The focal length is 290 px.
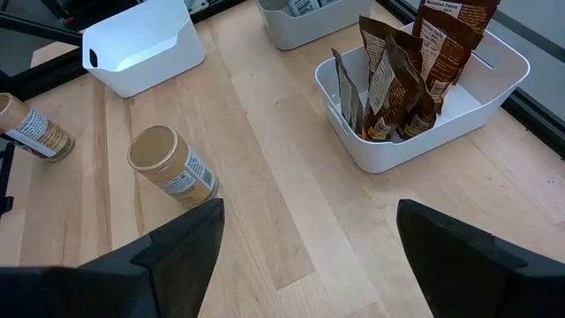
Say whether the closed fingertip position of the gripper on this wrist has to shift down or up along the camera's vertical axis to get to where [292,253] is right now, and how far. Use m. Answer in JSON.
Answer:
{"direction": "down", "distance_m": 0.086}

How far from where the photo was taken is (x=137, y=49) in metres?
0.584

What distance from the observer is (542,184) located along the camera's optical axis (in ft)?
0.991

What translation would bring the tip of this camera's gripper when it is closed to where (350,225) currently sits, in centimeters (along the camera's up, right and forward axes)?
(-5.5, 6.6, 21.5)

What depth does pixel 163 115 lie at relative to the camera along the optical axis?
1.588ft

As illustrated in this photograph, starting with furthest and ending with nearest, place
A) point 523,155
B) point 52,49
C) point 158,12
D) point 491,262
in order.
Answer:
point 52,49 > point 158,12 > point 523,155 > point 491,262

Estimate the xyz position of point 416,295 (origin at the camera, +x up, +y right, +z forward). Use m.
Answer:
(-0.132, 0.129, 0.276)

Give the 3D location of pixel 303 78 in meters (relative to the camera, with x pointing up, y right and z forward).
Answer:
(0.133, 0.031, 0.459)

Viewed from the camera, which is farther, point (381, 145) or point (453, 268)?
point (381, 145)

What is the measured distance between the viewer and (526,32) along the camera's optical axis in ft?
4.696

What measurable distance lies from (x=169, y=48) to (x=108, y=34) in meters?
0.166

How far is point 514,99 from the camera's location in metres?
0.340

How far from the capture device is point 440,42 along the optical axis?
30.0 centimetres

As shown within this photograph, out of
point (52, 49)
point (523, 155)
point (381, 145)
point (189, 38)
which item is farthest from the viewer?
point (52, 49)

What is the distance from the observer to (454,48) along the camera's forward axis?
28.9 cm

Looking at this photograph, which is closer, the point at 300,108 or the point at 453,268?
the point at 453,268

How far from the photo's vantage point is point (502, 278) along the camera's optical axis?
0.060 meters

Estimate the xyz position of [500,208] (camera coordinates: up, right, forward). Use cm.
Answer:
(-5.1, 23.0, 29.9)

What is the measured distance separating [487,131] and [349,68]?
0.186 meters

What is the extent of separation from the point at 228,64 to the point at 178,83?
9.7 cm

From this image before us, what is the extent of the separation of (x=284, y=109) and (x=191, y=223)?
1.201ft

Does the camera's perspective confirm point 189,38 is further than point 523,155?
Yes

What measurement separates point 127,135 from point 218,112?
0.534 ft

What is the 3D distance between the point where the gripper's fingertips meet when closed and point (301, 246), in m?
0.229

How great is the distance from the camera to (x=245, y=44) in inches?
21.09

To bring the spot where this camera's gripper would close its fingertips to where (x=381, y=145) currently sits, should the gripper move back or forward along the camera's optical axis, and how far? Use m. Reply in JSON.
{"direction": "forward", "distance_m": 0.179}

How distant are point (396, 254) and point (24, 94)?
2.497 ft
